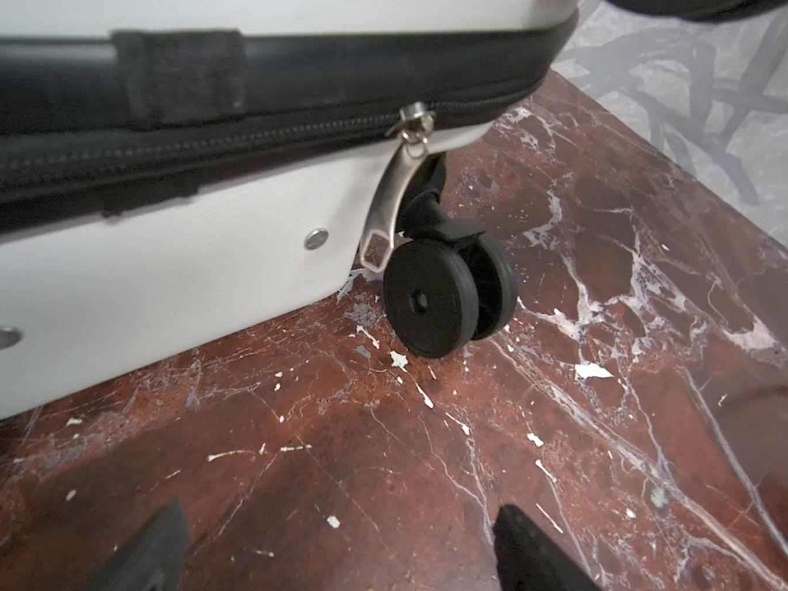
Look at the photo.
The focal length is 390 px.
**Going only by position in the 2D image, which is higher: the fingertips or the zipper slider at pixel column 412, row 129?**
the zipper slider at pixel column 412, row 129

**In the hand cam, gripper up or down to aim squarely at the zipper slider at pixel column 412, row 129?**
up

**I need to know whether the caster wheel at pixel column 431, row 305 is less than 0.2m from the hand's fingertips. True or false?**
true

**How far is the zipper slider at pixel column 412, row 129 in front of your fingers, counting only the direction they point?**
0.062m

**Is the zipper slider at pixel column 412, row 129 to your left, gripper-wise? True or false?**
false

